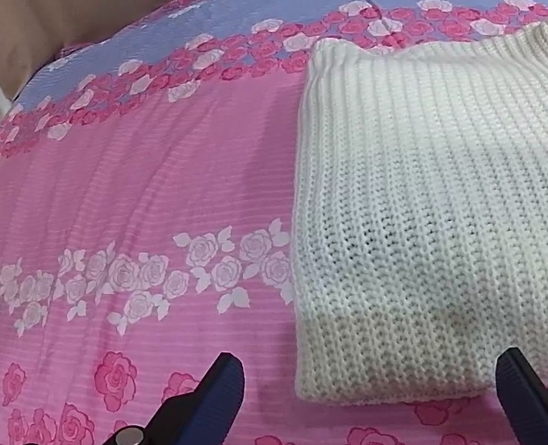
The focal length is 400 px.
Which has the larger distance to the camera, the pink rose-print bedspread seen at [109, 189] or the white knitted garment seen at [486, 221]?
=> The pink rose-print bedspread is more distant.
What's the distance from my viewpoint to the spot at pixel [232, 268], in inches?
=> I'd say 9.4 inches.
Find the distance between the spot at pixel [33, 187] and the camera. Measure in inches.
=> Around 15.1 inches.
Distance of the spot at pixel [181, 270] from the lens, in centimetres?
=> That's 25.2 centimetres.
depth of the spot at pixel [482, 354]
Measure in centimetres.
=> Somewhere near 13.2 centimetres.
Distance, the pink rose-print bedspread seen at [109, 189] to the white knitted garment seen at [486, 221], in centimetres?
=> About 29.5 centimetres.
